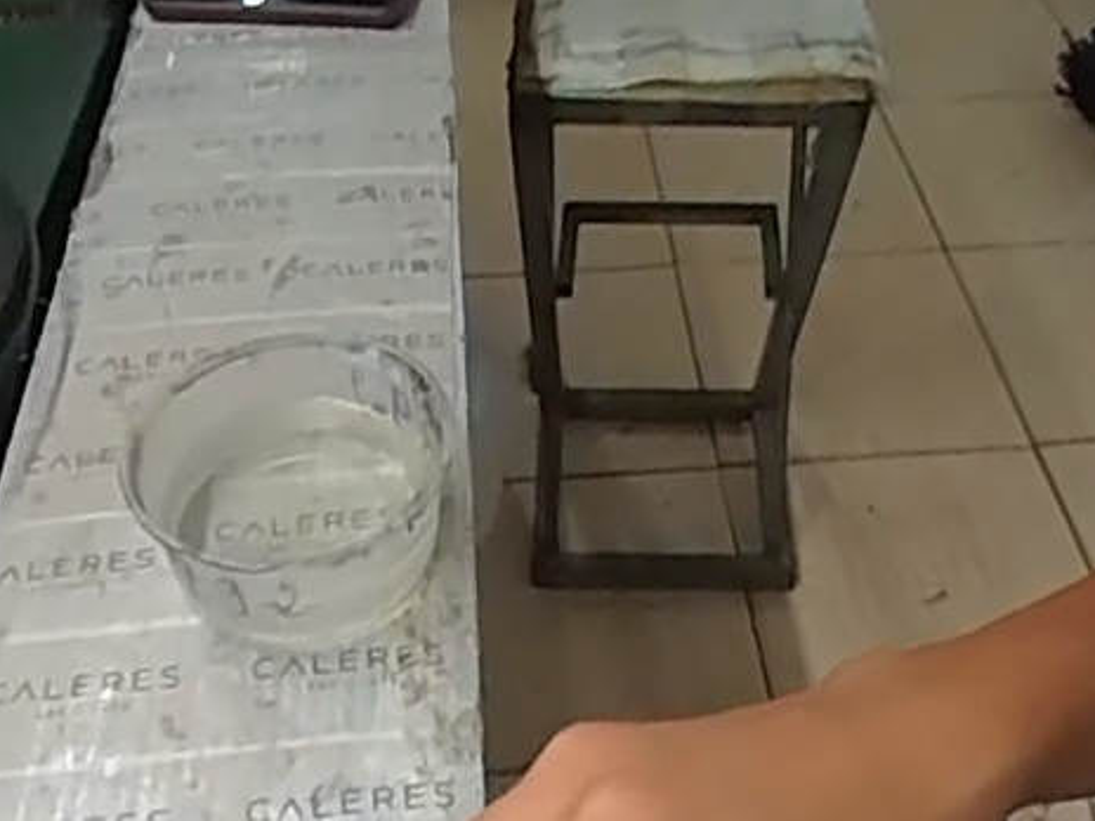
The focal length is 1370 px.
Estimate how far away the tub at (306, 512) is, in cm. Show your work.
Opposite edges: (119, 472), (448, 470)
Real size ≈ 12.5 cm
Apparent size = √((448 - 119)² + (472 - 470)²) = 329 px
Distance = focal length × real size / apparent size = 1370 × 12.5 / 329 = 52.1 cm
